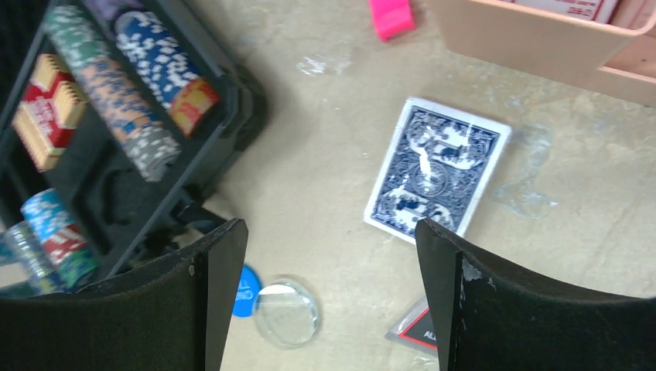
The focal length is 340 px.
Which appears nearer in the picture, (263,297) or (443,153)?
(443,153)

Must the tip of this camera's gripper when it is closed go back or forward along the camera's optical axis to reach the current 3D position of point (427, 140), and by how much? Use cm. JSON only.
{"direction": "forward", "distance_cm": 6.2}

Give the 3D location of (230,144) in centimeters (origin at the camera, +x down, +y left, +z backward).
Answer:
(-3.6, 8.0, -26.0)

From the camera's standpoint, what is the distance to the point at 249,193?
29.6 cm

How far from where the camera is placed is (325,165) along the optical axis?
26.4 cm

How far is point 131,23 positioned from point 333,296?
0.848 feet

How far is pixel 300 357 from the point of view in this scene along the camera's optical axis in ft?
0.95

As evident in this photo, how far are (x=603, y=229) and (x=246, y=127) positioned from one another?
0.797 feet

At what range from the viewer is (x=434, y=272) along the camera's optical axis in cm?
12.4

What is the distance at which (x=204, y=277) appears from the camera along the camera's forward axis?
4.04 inches

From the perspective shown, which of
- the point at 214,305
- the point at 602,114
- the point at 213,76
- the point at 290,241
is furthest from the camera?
the point at 290,241

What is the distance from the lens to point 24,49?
331 millimetres

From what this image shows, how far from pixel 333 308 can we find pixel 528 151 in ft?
0.60

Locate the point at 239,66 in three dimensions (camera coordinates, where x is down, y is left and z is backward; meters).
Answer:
(-0.097, 0.074, -0.260)

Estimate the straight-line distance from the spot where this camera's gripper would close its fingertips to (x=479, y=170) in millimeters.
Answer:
107

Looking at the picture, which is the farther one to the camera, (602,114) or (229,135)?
(229,135)

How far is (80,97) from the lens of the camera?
0.958 feet

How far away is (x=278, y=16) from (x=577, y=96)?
0.22 m

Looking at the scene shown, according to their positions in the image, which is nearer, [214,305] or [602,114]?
[214,305]

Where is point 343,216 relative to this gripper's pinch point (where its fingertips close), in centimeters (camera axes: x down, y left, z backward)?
(0.4, -0.8, -11.2)

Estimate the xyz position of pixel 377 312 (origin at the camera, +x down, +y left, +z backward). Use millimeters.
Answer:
(93, -33, -257)

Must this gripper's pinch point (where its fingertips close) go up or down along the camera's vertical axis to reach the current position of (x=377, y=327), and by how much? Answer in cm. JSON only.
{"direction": "down", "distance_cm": 9.0}

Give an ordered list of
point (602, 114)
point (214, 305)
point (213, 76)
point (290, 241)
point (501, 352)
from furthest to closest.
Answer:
1. point (290, 241)
2. point (213, 76)
3. point (602, 114)
4. point (214, 305)
5. point (501, 352)

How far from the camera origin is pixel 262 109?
257 millimetres

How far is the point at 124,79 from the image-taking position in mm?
264

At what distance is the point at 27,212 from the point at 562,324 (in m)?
0.42

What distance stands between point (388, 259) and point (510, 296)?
7.08 inches
